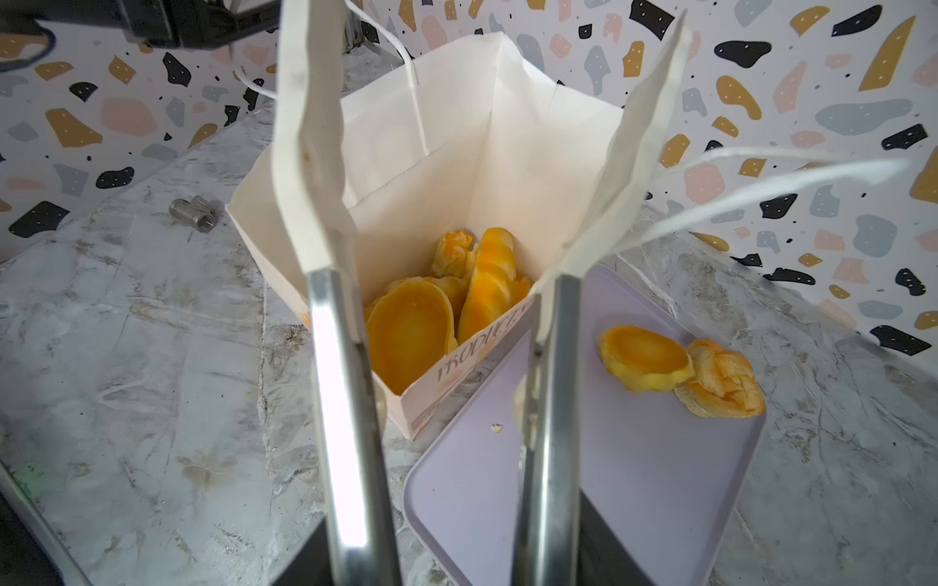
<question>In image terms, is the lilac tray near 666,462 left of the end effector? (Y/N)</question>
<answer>N</answer>
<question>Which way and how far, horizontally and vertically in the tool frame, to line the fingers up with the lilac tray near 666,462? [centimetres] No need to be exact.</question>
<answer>right 23 cm, then down 24 cm</answer>
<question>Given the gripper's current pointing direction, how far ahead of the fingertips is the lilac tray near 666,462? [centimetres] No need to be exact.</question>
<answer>~18 cm</answer>
